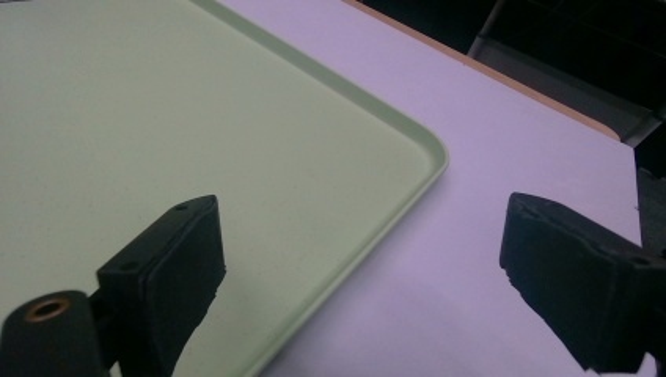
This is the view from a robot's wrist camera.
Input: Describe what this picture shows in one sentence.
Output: A pale green tray with a raised rim lies on a light purple-looking tabletop, with dark gripper fingers at the bottom left and right.
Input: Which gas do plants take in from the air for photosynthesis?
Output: Carbon dioxide
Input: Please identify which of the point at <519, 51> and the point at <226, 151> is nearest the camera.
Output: the point at <226, 151>
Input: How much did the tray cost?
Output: The photo can't tell.
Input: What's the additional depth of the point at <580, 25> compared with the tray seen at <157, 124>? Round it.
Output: 47 inches
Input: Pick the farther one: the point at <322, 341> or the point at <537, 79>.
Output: the point at <537, 79>
